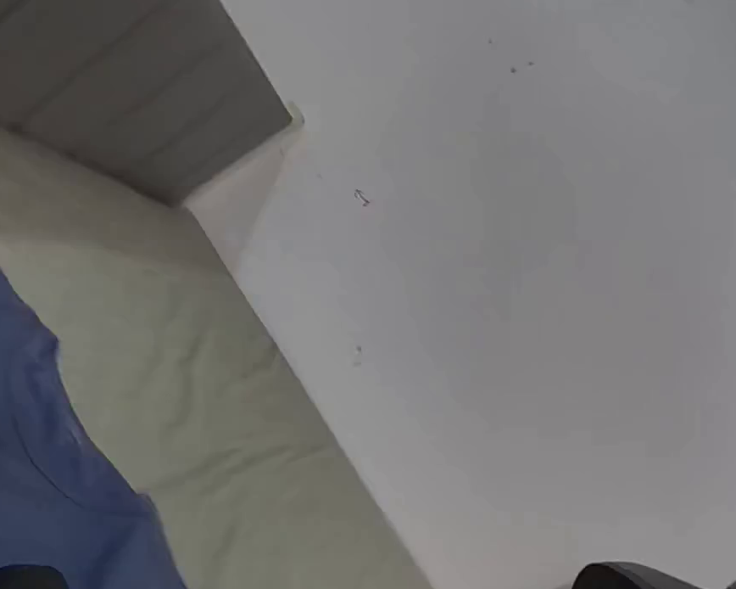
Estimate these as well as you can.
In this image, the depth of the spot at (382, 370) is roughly 119.7cm.
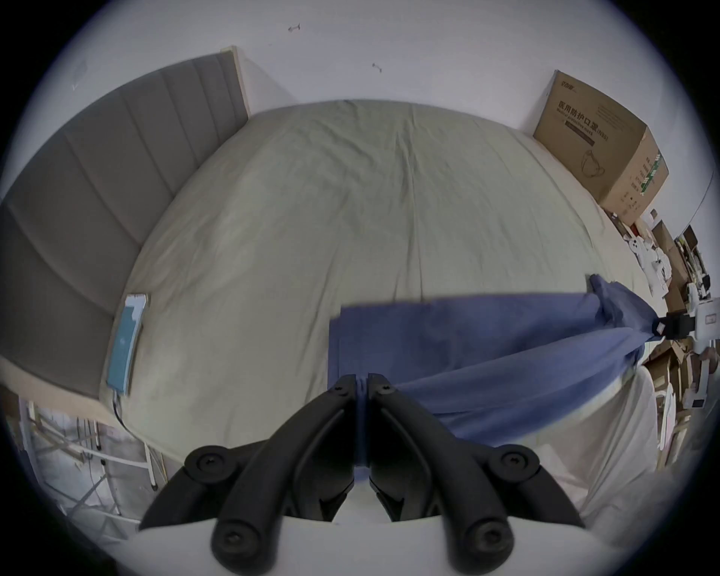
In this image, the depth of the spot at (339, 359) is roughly 19.8cm.
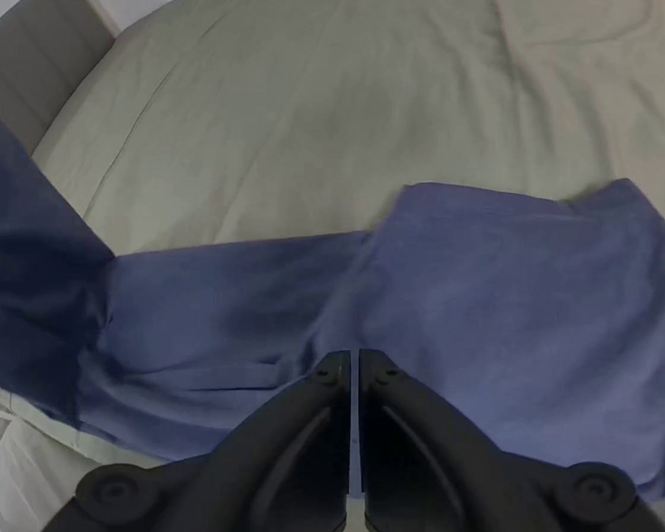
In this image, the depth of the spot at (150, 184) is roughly 33.0cm.
